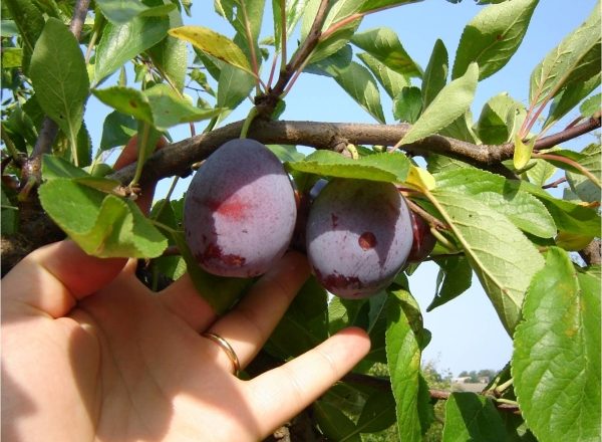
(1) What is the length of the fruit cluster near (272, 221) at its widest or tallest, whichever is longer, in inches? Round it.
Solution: 3 in
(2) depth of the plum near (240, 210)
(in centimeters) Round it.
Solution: 33 cm
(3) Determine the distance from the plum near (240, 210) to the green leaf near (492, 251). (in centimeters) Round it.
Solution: 9 cm
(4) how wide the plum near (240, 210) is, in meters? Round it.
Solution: 0.04 m
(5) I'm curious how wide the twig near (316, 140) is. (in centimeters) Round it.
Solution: 1 cm
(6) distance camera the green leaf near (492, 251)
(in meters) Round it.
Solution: 0.34 m
